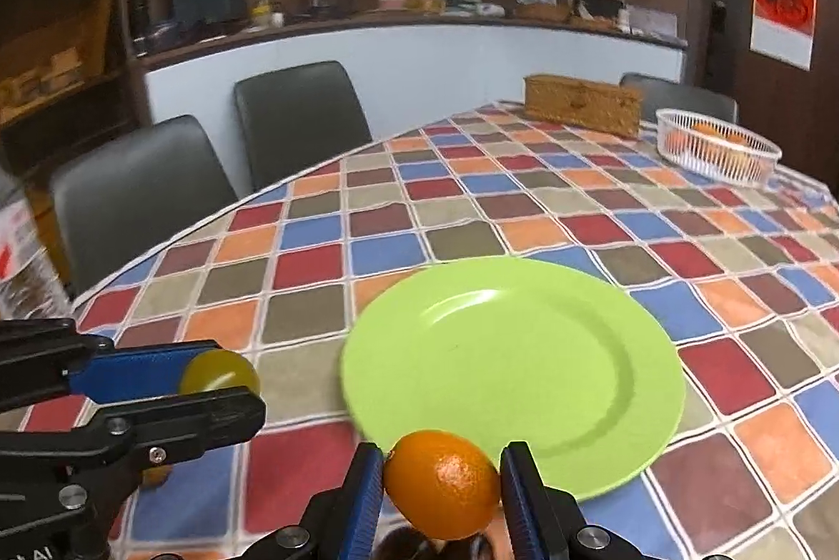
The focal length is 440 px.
(1) After releasing the large orange at column 441, row 480, which way in the camera image should the wrist move to get to the green tomato at column 211, row 370, right or left?
Solution: Left.
(2) Would moving the large orange at column 441, row 480 a bit to the right, as the camera sees it, bring it sideways closer to the green tomato at column 211, row 370?
Solution: No.
